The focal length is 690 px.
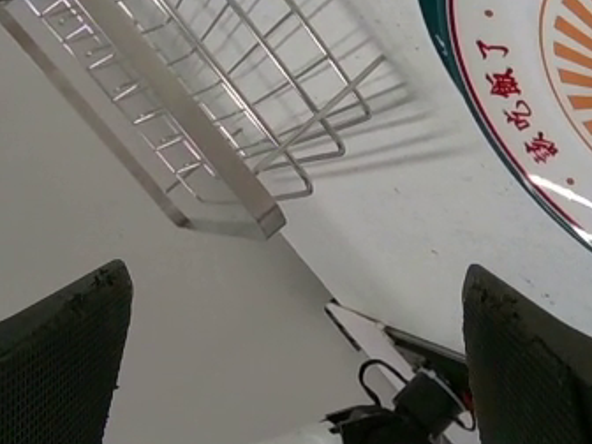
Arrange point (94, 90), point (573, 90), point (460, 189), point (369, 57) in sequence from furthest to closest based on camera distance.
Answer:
1. point (94, 90)
2. point (460, 189)
3. point (369, 57)
4. point (573, 90)

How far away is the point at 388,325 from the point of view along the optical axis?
828mm

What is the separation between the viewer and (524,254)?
0.41 metres

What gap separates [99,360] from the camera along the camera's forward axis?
128 mm

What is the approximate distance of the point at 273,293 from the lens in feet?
3.40

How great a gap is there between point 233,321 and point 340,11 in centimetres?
70.3

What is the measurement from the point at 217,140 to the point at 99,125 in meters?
0.40

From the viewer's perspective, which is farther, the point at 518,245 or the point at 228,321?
the point at 228,321

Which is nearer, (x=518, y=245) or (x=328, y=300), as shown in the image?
(x=518, y=245)

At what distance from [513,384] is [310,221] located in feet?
2.15

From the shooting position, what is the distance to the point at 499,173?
0.37m

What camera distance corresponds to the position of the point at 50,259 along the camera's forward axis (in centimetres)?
93.3

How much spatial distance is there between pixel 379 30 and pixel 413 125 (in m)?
0.07

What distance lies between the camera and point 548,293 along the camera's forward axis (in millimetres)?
423

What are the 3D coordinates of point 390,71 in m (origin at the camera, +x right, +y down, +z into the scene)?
(0.053, -0.084, 0.380)

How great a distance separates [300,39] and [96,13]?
15.8cm

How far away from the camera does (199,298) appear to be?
1.00m

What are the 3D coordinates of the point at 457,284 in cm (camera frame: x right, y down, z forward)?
(12.7, 4.9, 54.1)

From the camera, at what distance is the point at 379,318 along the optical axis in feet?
2.78

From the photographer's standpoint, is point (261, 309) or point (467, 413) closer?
point (467, 413)

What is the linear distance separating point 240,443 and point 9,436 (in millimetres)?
980

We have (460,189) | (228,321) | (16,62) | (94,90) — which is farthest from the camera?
(228,321)

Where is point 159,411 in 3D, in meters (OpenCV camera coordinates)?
(-0.191, 0.265, 0.986)
